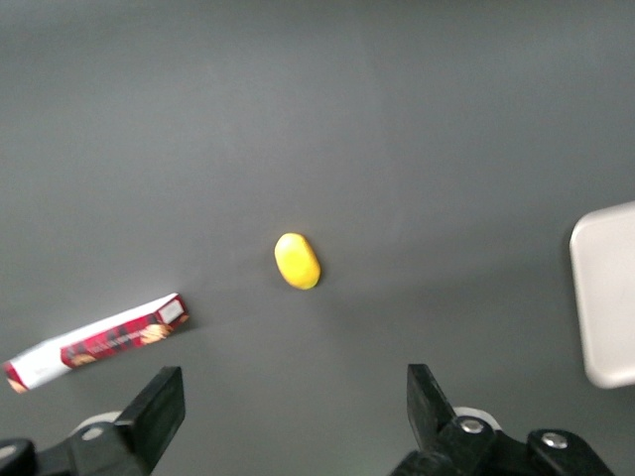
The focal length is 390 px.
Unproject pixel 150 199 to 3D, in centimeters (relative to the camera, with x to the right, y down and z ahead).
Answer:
(-24.9, -6.4, 56.2)

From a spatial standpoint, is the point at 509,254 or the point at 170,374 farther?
the point at 509,254

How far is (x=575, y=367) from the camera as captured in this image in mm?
594

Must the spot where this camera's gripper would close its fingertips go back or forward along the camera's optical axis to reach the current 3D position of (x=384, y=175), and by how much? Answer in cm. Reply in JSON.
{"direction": "forward", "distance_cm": 38.2}

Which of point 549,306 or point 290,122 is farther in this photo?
point 549,306

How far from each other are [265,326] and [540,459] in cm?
53.1

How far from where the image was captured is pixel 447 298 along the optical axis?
57.9cm

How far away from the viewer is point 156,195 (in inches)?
22.08

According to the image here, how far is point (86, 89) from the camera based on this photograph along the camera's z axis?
53.4cm

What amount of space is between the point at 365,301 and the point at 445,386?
19.2 cm

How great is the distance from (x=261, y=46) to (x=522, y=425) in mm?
700

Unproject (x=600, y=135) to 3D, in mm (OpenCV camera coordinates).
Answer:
(385, -148, 525)

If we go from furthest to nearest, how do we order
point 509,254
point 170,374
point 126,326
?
point 509,254
point 126,326
point 170,374

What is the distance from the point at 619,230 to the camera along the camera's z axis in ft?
1.79

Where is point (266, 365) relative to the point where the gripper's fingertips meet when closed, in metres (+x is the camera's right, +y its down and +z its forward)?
(-0.074, 0.142, 0.447)

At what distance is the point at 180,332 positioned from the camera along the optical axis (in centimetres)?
60.4

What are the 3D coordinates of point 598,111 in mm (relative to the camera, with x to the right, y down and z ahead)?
(378, -179, 520)

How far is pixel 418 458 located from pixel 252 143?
508 millimetres

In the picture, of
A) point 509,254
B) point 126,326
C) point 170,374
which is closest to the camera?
point 170,374

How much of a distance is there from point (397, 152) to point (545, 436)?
47.8 cm

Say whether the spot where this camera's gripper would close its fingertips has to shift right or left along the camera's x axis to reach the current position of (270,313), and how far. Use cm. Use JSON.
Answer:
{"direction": "left", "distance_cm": 6.5}

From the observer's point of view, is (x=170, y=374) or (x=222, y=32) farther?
(x=222, y=32)

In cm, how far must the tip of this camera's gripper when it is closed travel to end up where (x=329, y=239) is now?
40.8

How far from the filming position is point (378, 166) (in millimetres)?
543

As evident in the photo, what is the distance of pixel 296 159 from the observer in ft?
1.79

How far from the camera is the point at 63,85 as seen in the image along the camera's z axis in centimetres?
53.4

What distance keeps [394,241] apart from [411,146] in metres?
0.14
